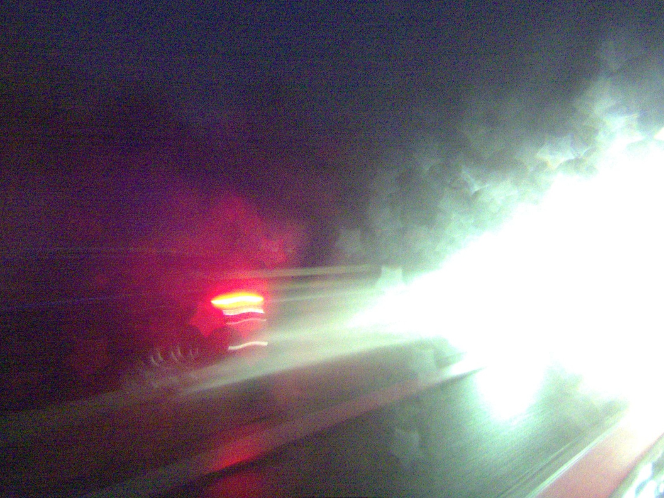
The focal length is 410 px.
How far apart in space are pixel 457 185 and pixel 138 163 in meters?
31.4

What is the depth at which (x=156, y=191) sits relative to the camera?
1860 cm

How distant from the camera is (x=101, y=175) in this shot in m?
20.4

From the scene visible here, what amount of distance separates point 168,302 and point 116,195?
17385mm

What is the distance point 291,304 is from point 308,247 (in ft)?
41.2

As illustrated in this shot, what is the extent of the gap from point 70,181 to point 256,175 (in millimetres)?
8330

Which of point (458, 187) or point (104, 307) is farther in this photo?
point (458, 187)

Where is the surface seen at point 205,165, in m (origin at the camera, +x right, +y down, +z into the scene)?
(-6.28, -4.00, 20.66)

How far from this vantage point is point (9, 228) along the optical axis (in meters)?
16.2

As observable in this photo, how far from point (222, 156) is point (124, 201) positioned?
20.0ft

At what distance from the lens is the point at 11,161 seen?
1600 centimetres

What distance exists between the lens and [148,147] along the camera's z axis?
1971 cm

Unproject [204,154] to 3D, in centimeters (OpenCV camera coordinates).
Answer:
(-639, -459, 2097)

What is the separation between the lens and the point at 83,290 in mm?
3789

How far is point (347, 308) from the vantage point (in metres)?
10.1

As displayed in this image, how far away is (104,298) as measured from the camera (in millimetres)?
3755

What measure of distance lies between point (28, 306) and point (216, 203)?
21.8m

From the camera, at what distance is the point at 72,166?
1724 cm

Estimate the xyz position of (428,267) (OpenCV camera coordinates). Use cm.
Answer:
(641, 122, 2724)

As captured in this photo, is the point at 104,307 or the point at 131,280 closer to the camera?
the point at 104,307

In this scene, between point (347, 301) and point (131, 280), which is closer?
point (131, 280)

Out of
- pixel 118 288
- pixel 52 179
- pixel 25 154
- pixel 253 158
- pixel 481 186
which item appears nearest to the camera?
pixel 118 288

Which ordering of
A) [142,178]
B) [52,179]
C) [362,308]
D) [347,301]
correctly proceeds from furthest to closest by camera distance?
[142,178] → [52,179] → [347,301] → [362,308]
